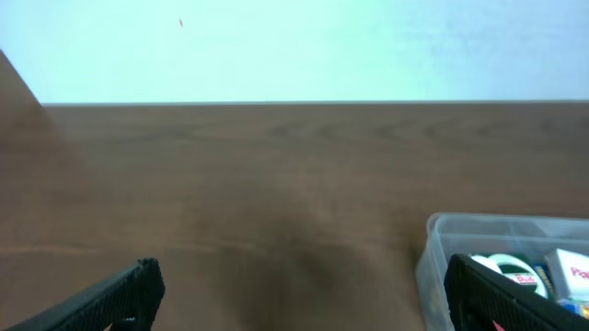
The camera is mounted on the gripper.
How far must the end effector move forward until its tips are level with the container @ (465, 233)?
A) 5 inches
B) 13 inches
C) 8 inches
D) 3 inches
C
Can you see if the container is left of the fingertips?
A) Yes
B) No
B
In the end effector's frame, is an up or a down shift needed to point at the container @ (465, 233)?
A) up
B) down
B
